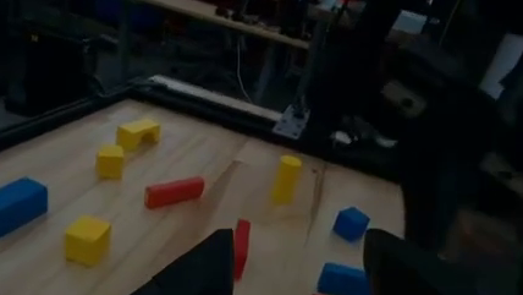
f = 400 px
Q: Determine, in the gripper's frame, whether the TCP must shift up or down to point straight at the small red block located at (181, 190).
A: Shift down.
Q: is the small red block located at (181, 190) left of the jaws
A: Yes.
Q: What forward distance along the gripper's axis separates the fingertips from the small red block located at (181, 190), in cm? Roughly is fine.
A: 35 cm.
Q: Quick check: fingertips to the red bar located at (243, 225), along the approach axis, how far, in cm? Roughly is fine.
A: It's 28 cm.
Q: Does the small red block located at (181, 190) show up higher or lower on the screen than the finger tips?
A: In the shot, the small red block located at (181, 190) appears higher than the finger tips.
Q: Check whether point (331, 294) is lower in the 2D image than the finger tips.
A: Yes.
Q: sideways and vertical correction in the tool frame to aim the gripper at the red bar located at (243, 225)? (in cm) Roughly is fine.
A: Move 3 cm left and 13 cm down.
